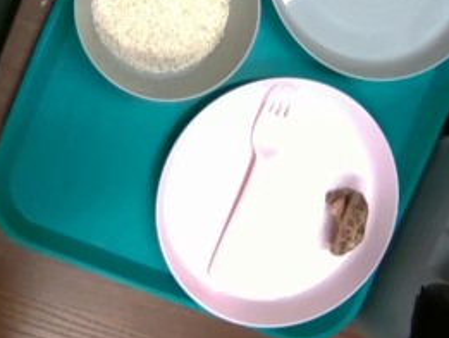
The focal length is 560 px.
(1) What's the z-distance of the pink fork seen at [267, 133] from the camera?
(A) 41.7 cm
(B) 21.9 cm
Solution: (A) 41.7 cm
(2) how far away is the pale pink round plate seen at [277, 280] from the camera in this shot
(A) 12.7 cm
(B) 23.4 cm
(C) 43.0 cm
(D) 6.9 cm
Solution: (C) 43.0 cm
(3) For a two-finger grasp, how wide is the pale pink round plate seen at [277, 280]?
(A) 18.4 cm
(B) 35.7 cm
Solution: (A) 18.4 cm
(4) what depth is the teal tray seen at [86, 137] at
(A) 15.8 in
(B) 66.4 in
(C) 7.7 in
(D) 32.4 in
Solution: (A) 15.8 in
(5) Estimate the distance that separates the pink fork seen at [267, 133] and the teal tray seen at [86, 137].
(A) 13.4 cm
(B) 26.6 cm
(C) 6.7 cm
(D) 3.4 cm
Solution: (A) 13.4 cm
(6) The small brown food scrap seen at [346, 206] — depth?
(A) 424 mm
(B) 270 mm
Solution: (A) 424 mm
